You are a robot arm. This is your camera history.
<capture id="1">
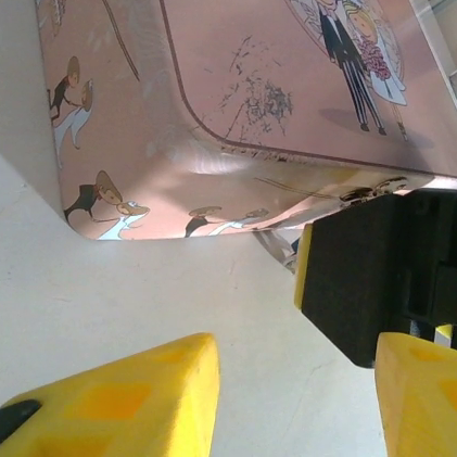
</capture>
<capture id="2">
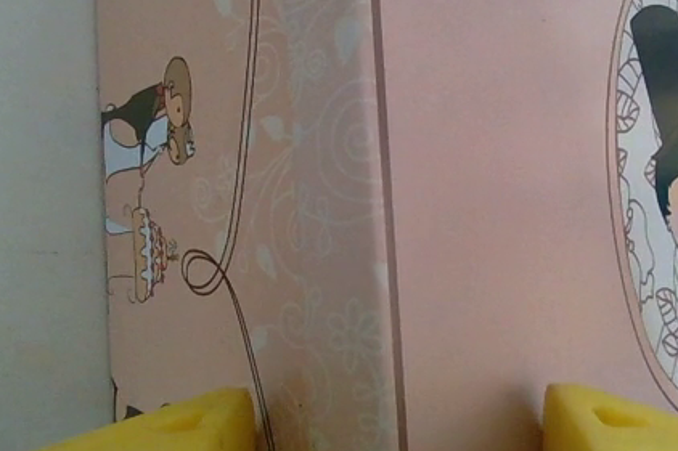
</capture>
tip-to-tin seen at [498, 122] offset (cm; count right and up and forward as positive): +1.5, +3.9, +2.2
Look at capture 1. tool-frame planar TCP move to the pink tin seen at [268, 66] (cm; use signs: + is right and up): -0.9, +4.9
